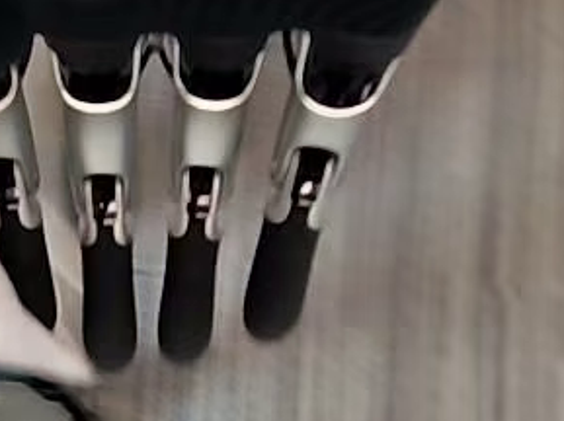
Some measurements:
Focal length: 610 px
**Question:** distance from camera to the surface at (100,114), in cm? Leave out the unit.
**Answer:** 12.2

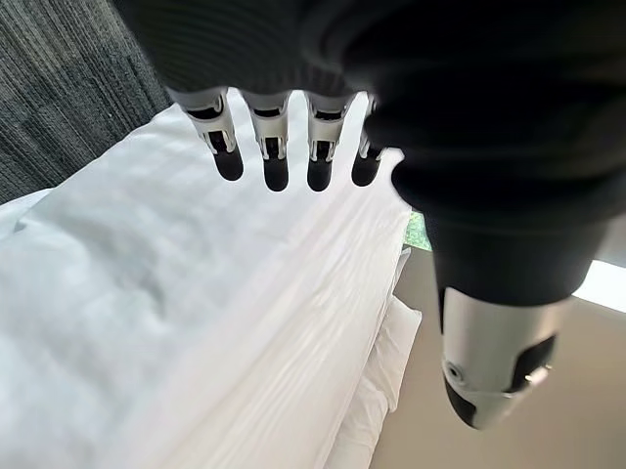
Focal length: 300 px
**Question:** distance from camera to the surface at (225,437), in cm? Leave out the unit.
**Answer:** 31.4

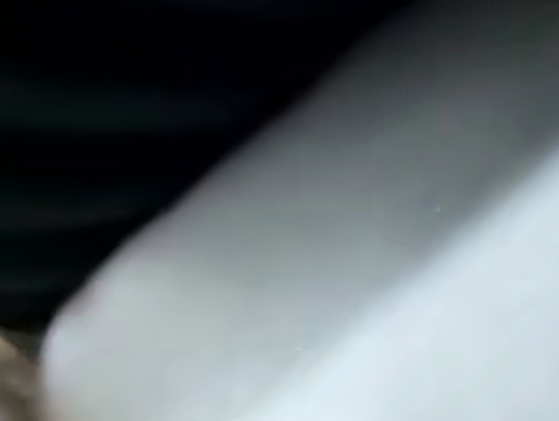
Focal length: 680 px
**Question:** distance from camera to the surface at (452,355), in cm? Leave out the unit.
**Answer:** 8.1

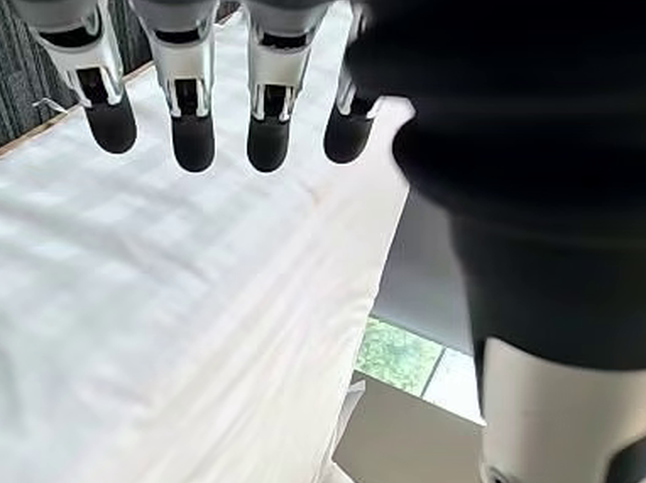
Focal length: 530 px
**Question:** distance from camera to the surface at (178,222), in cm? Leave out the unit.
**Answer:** 42.0

